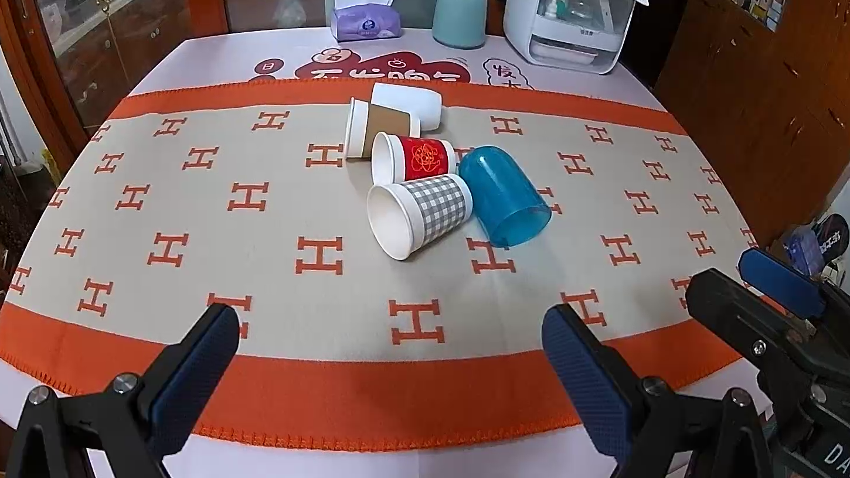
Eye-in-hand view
Which is horizontally closer to the left edge of the image, the tissue pack near (363, 16) or the blue translucent plastic cup near (502, 197)?
=> the tissue pack
If the teal canister near (458, 12) is ranked as less distant from the camera than the brown-sleeved cup near (378, 126), is that ranking wrong or correct?
=> wrong
